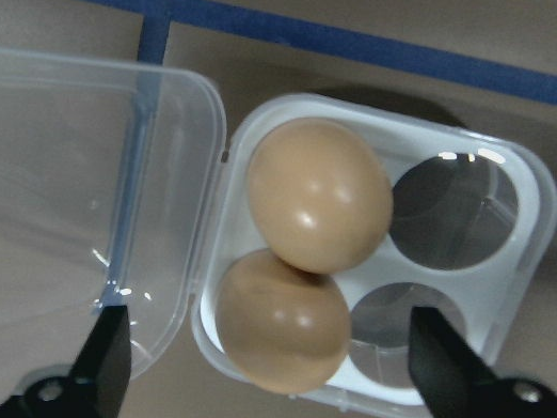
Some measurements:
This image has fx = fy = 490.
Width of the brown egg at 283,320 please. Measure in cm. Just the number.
4.2
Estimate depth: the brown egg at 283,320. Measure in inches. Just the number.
5.7
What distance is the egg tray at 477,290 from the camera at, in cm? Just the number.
16.5
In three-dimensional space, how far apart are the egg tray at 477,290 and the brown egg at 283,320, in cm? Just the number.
7.1
